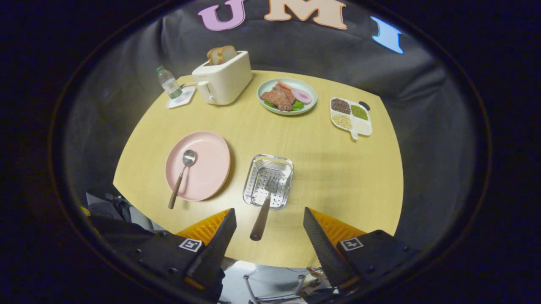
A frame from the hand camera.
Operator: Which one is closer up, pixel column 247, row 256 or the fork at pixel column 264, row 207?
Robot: The fork at pixel column 264, row 207.
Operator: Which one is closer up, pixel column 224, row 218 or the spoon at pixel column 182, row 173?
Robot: Pixel column 224, row 218.
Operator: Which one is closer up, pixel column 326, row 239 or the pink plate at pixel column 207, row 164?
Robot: Pixel column 326, row 239.
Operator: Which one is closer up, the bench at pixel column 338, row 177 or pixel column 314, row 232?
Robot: Pixel column 314, row 232.
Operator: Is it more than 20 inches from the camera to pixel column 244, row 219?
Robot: No.
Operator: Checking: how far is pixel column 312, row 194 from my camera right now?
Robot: 0.322 meters.
